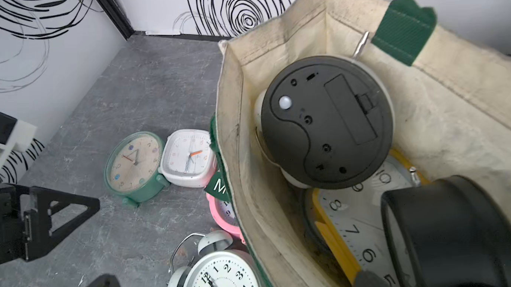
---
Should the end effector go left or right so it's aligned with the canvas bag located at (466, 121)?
The answer is right.
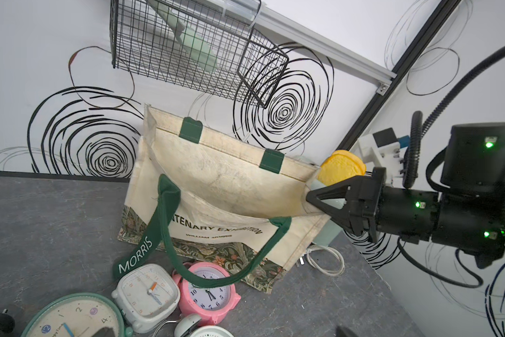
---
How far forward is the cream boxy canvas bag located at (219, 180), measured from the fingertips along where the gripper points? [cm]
32.4 cm more.
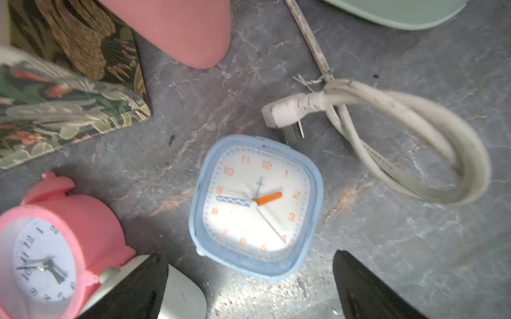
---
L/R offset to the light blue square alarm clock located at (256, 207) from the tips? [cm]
From here, 0.4 cm to the right.
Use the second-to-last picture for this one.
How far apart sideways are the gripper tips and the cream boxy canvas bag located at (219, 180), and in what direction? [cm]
It comes to 1.0 cm to the left.
